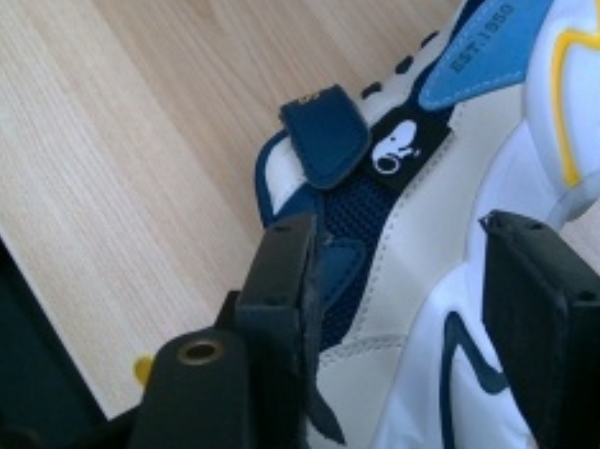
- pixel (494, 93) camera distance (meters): 0.144
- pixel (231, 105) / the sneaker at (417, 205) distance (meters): 0.120
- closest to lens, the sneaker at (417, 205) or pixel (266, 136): sneaker at (417, 205)
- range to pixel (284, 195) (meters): 0.159
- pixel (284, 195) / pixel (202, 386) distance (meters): 0.099
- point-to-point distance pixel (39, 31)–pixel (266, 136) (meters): 0.112
